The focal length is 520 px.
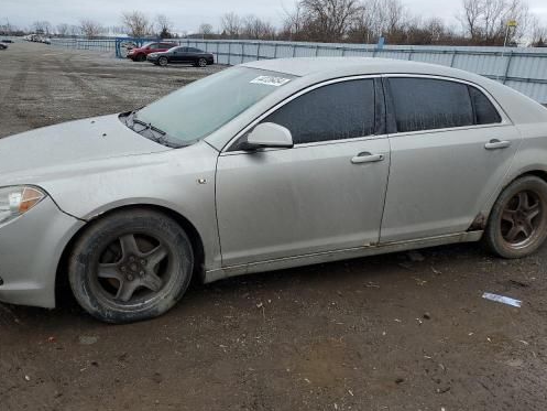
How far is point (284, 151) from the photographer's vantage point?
3.39 metres

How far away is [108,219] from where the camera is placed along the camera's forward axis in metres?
3.02

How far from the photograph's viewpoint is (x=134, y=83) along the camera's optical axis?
20895 millimetres

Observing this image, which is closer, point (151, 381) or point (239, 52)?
point (151, 381)

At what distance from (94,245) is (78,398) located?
2.81ft

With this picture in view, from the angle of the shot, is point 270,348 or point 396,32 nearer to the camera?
point 270,348

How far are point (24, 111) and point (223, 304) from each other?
34.2 feet

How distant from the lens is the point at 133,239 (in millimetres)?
3141

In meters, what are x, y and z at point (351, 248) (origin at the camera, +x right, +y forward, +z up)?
(0.56, 3.76, -0.31)

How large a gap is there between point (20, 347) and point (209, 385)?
1155mm

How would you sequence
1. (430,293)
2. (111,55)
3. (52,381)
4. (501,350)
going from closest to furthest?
(52,381) → (501,350) → (430,293) → (111,55)

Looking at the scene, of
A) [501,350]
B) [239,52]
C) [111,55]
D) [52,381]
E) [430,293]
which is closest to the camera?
[52,381]

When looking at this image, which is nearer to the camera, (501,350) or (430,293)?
(501,350)

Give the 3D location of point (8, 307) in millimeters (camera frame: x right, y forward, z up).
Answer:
(-1739, 3334, -671)

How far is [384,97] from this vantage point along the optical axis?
3.79m

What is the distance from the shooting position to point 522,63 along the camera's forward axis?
1918 cm

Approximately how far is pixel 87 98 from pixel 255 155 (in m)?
13.0

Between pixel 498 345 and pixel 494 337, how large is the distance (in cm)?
9

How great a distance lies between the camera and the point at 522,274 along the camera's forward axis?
4.25 metres

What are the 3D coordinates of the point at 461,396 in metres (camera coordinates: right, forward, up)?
(0.99, 2.75, -1.00)

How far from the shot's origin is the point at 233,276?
141 inches

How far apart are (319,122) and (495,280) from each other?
1.93 metres

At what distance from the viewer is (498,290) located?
13.0 ft
